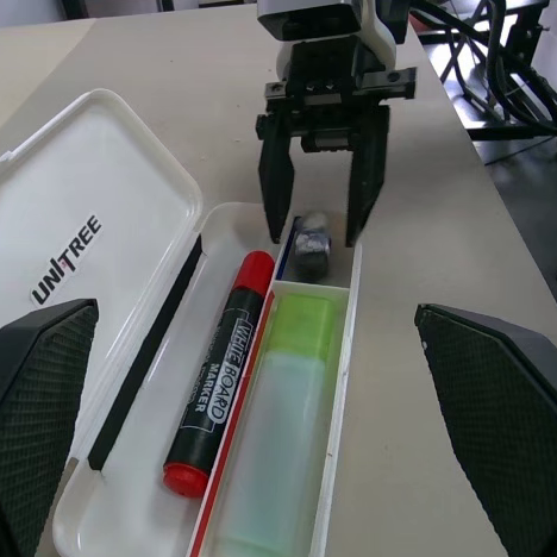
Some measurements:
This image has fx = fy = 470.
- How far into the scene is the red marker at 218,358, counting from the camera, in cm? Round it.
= 20
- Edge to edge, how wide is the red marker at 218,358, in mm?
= 17
